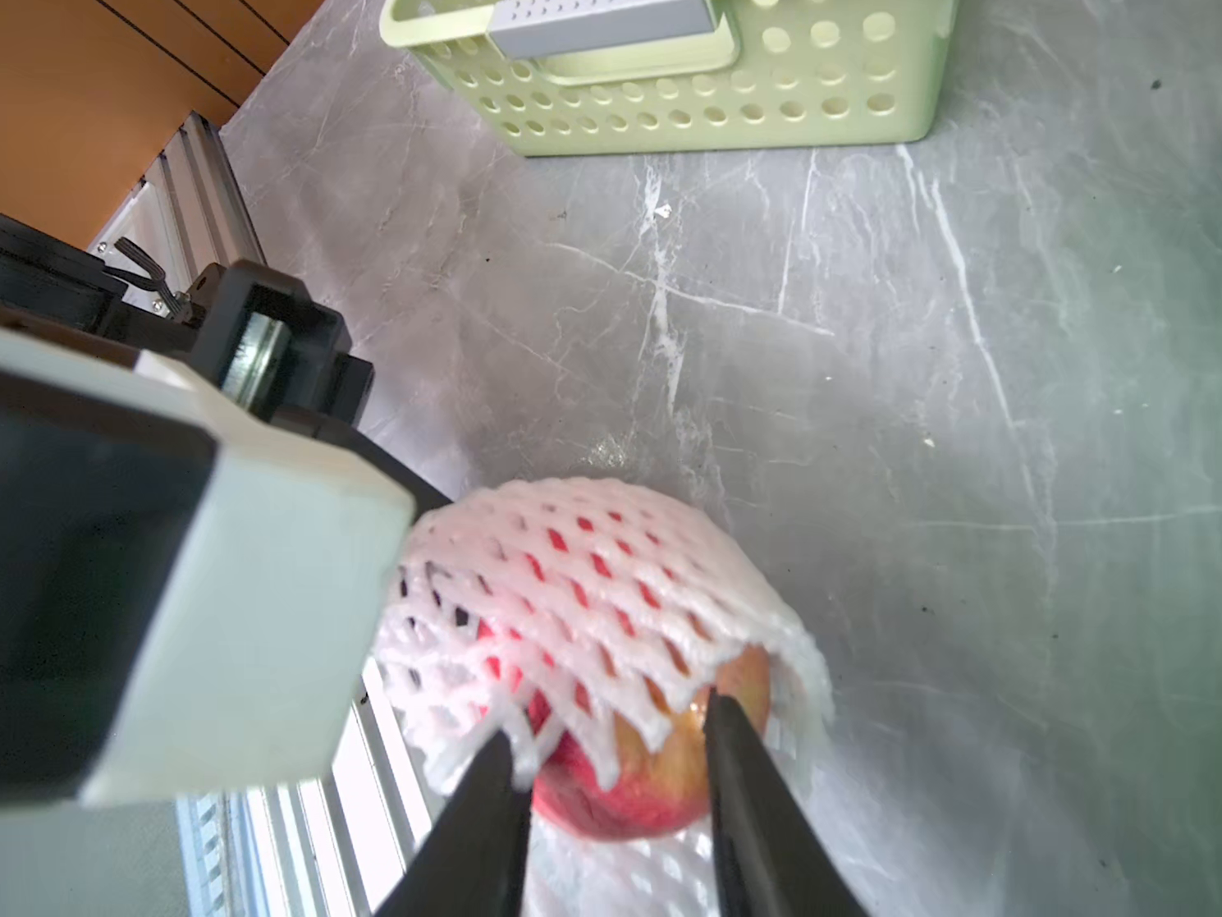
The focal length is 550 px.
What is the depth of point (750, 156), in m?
0.227
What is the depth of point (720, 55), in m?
0.182
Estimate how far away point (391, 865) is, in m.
0.214
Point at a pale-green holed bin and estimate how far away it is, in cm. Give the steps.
Location: (821, 60)
Edge pixels: (388, 43), (948, 43)
Size in pixels = 948 - 388 = 560 px
Physical size ~ 19.3 cm
Distance = focal length * physical size / size in pixels = 550 * 19.3 / 560 = 19.0 cm
